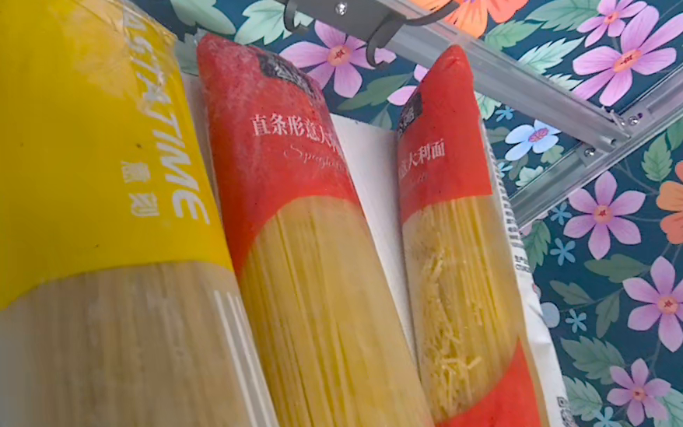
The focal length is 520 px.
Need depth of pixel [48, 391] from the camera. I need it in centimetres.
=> 13.7
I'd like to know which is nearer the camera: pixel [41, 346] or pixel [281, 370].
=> pixel [41, 346]
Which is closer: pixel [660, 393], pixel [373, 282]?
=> pixel [373, 282]
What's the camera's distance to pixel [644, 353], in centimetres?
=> 63.8
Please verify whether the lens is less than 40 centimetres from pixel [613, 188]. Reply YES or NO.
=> NO
